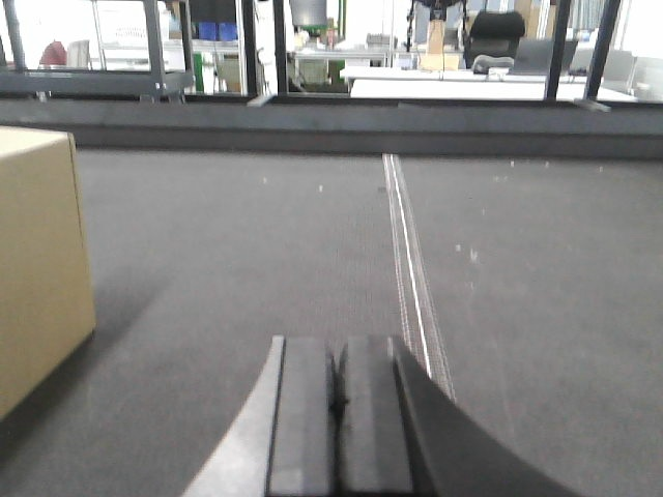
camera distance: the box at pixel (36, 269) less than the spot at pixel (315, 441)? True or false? False.
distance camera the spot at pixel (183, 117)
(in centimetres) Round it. ~98 cm.
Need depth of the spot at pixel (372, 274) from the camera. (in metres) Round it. ~0.50 m.
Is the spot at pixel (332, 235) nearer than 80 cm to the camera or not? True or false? True.
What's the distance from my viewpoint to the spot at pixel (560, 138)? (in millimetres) ~937 mm.
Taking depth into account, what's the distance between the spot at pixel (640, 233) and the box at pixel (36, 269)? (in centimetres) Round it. ~62 cm.
